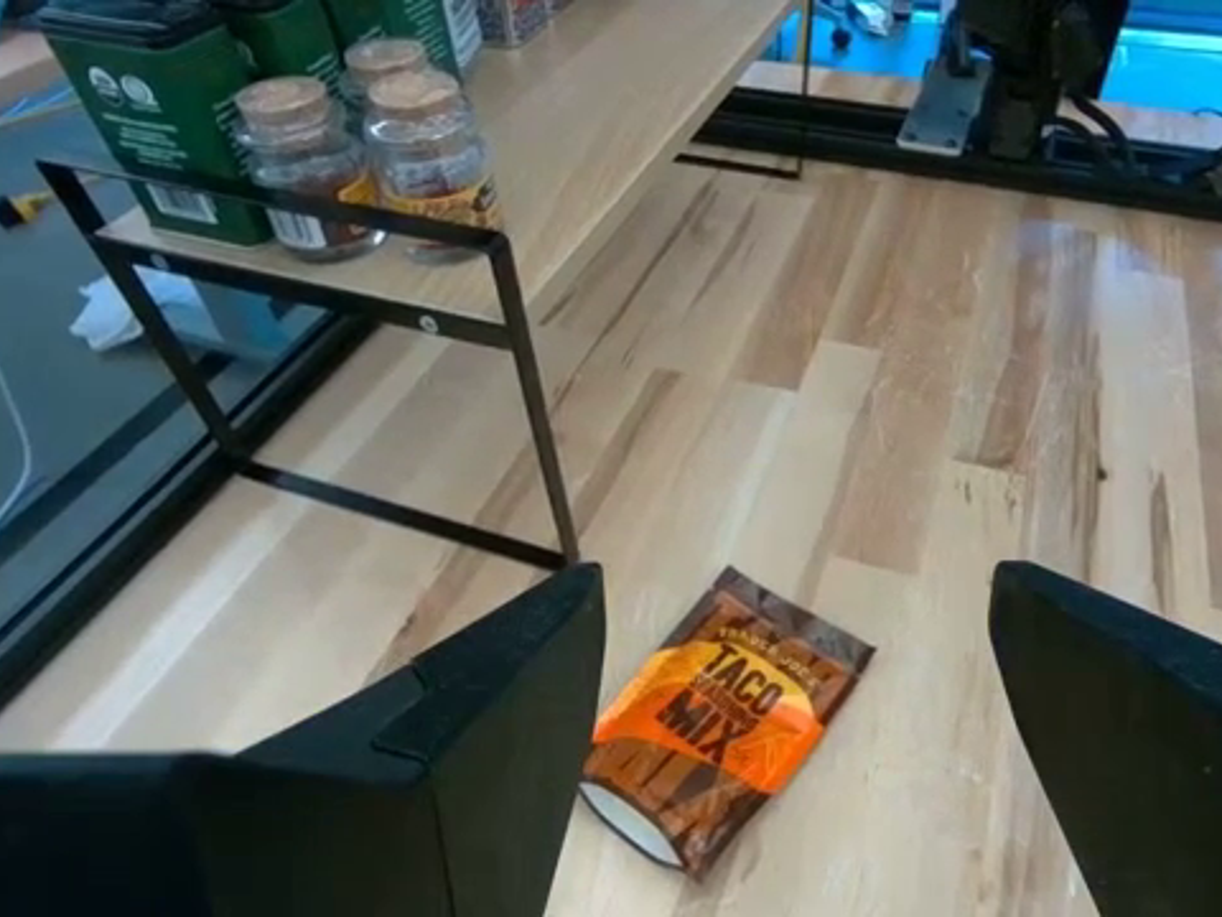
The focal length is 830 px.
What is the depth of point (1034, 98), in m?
0.59
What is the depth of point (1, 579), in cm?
134.6
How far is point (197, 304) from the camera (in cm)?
40.4
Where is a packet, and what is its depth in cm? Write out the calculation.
Location: (714, 724)
Edges: (649, 659), (788, 778)
Apparent size = √((788 - 649)² + (778 - 659)²) = 183 px
Actual size ≈ 7.5 cm
Distance from the camera = focal length · actual size / apparent size = 830 · 7.5 / 183 = 34.0 cm
